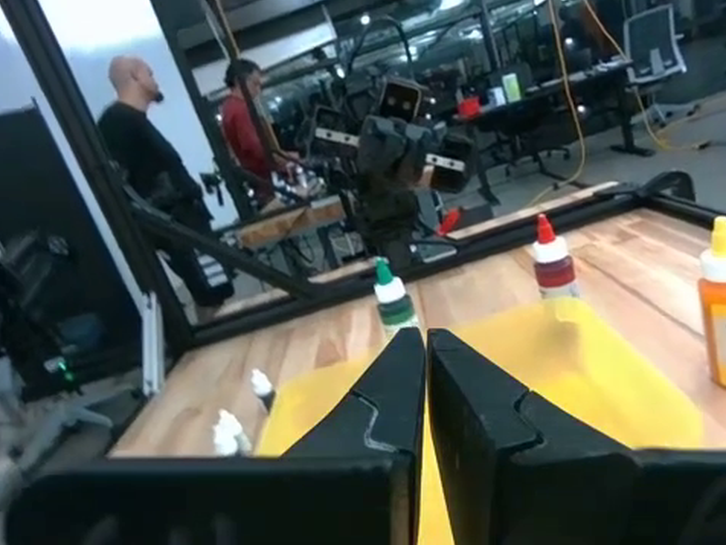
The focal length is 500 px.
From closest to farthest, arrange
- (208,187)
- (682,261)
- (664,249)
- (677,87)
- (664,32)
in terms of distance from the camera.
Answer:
1. (682,261)
2. (664,249)
3. (208,187)
4. (664,32)
5. (677,87)

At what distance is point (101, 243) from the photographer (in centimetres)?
282.5

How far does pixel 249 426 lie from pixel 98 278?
270.8 centimetres

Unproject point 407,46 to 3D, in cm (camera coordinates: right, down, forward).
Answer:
(41.3, -206.2, 449.3)

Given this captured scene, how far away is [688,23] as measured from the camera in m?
4.544

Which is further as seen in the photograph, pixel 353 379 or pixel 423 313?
pixel 423 313

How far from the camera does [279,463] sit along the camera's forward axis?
1.40 inches

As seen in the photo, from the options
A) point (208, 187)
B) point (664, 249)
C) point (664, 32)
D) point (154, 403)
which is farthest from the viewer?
point (664, 32)

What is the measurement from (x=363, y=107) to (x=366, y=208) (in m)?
0.149

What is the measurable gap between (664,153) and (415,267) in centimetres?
442.6

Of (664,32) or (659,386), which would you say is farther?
(664,32)

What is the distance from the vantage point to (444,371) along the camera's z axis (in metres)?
0.089

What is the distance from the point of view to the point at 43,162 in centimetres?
271.3

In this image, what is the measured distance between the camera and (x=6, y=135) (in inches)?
104.89

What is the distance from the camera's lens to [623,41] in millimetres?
4361

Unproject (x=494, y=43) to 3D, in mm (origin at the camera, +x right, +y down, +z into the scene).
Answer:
(1182, -2047, 4363)

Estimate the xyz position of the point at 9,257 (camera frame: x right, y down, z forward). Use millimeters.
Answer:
(-568, -25, 815)

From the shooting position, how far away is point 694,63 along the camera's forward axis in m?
4.636

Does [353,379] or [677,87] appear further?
[677,87]

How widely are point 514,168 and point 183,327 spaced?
502.4cm

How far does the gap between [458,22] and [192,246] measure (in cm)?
447.3

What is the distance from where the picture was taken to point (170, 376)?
717 millimetres

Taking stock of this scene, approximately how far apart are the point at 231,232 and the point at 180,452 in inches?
55.59
